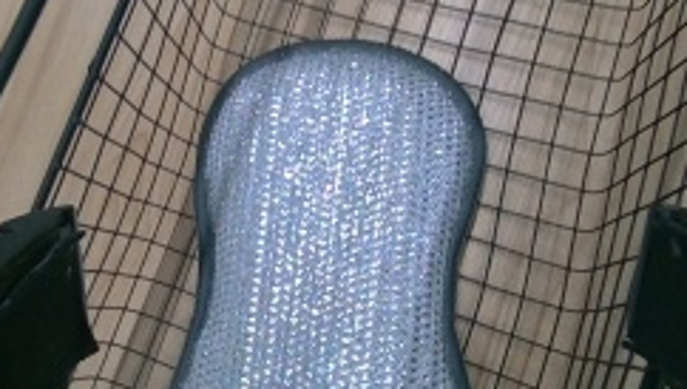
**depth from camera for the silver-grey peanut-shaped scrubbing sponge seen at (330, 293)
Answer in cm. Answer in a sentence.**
Seen from the camera, the silver-grey peanut-shaped scrubbing sponge seen at (330, 293) lies at a depth of 19.4 centimetres.

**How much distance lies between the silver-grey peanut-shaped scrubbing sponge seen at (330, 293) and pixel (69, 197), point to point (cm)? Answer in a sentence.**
The distance from the silver-grey peanut-shaped scrubbing sponge seen at (330, 293) to pixel (69, 197) is 11.6 centimetres.

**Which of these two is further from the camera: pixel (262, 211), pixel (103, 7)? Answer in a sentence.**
Depth comparison of pixel (262, 211) and pixel (103, 7): the farther is pixel (103, 7).

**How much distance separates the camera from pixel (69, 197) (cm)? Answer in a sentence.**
Seen from the camera, pixel (69, 197) lies at a depth of 23.5 centimetres.

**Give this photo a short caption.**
Scrubbing sponge in a wire basket

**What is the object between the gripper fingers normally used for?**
scrubbing dishes

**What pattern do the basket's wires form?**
a grid

